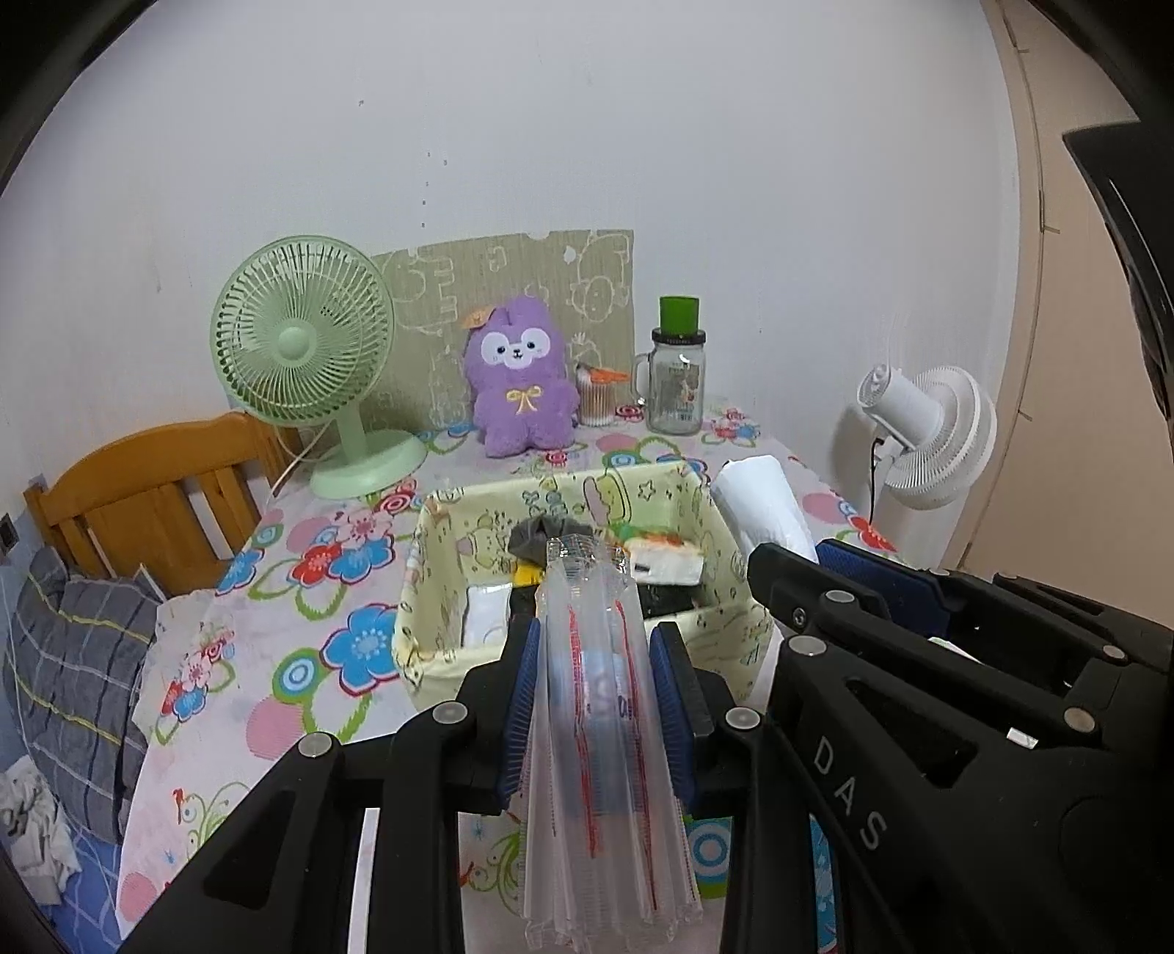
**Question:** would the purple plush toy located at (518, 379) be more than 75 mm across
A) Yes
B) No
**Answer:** A)

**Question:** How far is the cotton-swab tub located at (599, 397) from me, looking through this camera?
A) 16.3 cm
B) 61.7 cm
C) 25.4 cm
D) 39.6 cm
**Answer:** B)

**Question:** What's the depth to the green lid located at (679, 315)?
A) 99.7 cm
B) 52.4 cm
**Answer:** B)

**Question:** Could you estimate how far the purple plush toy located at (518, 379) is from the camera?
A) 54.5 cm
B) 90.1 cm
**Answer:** A)

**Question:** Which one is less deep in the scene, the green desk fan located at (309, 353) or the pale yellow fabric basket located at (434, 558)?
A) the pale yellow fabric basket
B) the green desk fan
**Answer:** A)

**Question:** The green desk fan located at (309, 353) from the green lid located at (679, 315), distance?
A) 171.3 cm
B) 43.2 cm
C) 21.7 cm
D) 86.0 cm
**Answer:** B)

